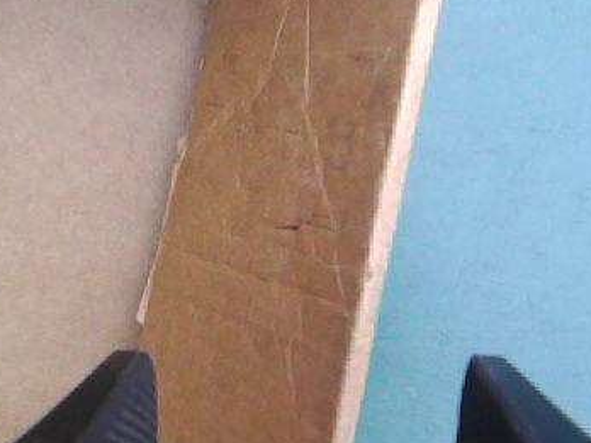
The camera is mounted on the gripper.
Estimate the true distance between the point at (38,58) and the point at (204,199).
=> 2.8 in
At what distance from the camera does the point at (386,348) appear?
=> 10.7 in
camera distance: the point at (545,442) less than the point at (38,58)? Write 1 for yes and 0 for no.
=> 1
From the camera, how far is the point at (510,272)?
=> 10.7 in
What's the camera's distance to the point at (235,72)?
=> 9.2 in
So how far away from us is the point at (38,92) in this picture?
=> 10.2 in
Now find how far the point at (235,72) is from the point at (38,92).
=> 2.7 in
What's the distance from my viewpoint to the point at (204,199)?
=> 9.3 in
